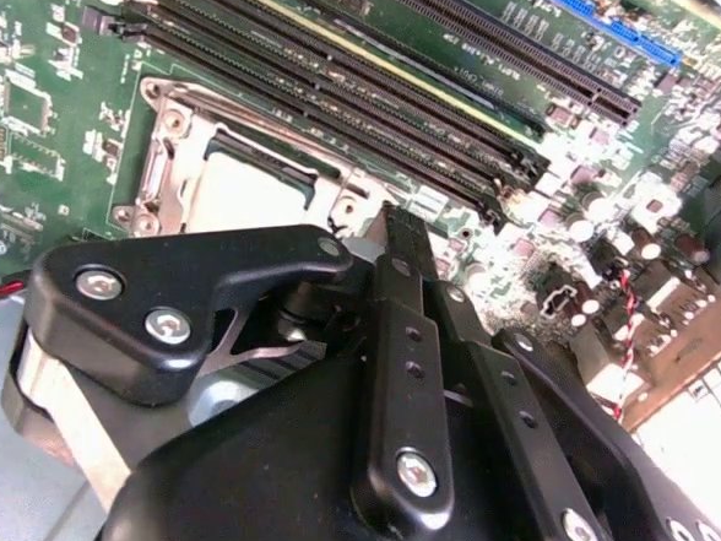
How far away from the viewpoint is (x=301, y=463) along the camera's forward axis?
6.5cm

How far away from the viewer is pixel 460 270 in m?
0.195

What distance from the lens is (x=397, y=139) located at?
0.170 m

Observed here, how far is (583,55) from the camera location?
0.498ft

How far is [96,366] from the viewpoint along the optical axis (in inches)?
2.69

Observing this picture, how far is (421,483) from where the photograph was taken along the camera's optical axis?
6.2 cm

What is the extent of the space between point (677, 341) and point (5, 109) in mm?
267

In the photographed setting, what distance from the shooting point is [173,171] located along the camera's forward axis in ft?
0.593

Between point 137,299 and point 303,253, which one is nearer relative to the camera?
point 137,299

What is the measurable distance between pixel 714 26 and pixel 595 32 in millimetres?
62

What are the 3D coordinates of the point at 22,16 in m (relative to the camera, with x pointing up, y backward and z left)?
(0.088, -0.165, 0.117)

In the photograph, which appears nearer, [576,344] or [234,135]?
[234,135]

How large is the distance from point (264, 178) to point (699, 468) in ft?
0.609

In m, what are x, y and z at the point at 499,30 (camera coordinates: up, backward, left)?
(0.071, -0.143, -0.041)

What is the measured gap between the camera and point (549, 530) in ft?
0.207

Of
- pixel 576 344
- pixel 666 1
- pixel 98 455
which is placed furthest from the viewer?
pixel 576 344

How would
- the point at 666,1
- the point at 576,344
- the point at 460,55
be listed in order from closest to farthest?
the point at 666,1
the point at 460,55
the point at 576,344

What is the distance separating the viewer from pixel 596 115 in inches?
6.27

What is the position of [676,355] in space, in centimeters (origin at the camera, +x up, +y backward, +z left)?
(-3.0, -17.3, -11.3)

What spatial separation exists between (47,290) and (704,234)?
0.201 meters

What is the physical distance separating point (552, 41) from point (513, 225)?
58mm

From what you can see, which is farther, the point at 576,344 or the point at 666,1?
the point at 576,344

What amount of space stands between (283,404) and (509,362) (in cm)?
5.0
